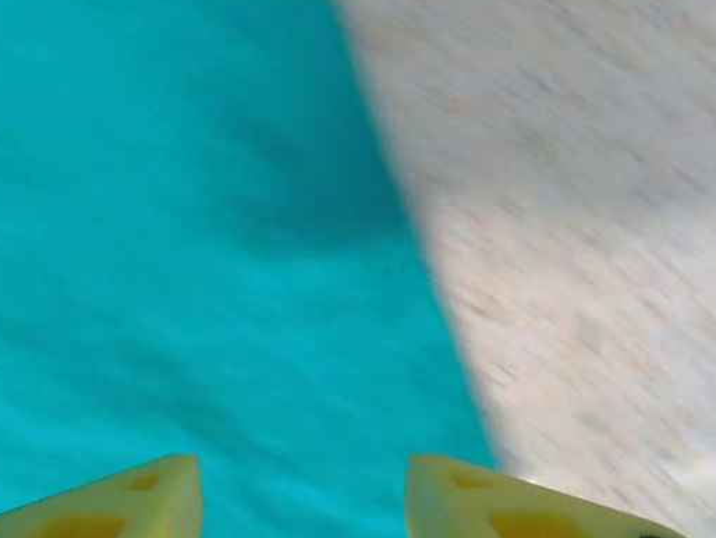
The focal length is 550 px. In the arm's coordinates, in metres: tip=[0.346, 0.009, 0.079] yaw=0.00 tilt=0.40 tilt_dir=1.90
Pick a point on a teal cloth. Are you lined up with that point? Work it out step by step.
Teal cloth: at (133, 248)
Going straight down, the gripper lands at: (332, 378)
Error right in the picture ≈ -0.058 m
Error up in the picture ≈ 0.038 m
Picture right, in the arm's axes = (cos(yaw), sin(yaw)) = (cos(0.00), sin(0.00)) = (1.000, 0.000)
Picture up, in the arm's axes = (-sin(yaw), cos(yaw)) = (0.000, 1.000)
Move = error right × picture right + error up × picture up = -0.058 × (1.000, 0.000) + 0.038 × (0.000, 1.000) = (-0.058, 0.038) m
New position = tip + move = (0.346, 0.009) + (-0.058, 0.038) = (0.288, 0.047) m
Length of the move = √((-0.058)² + 0.038²) = 0.069 m
Lined up (within 0.02 m)? 0.069 ≥ 0.02, so no
